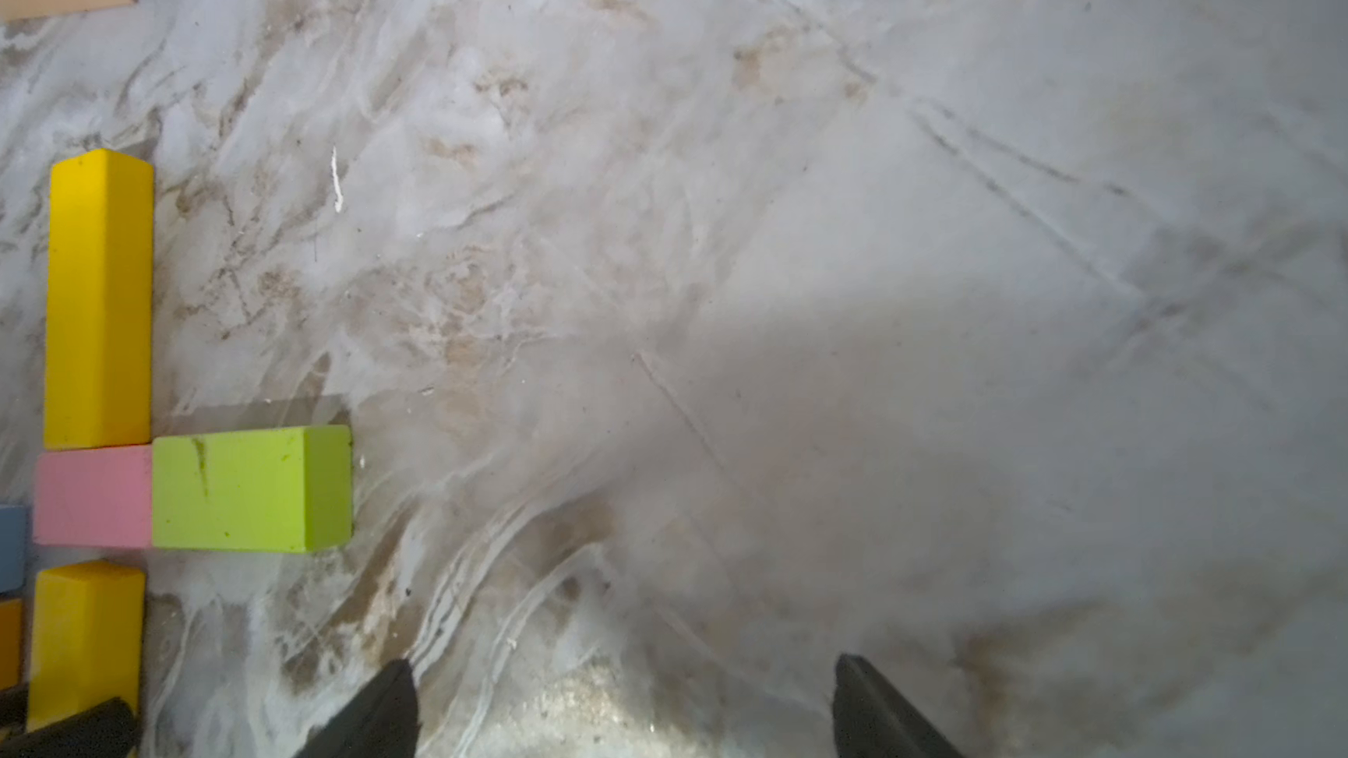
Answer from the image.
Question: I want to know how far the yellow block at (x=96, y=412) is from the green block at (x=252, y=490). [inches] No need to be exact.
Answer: 3 inches.

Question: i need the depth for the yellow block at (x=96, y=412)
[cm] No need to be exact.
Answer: 16 centimetres.

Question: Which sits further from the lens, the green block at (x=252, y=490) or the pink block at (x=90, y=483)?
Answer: The pink block.

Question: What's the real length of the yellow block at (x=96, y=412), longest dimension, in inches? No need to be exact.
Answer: 3 inches.

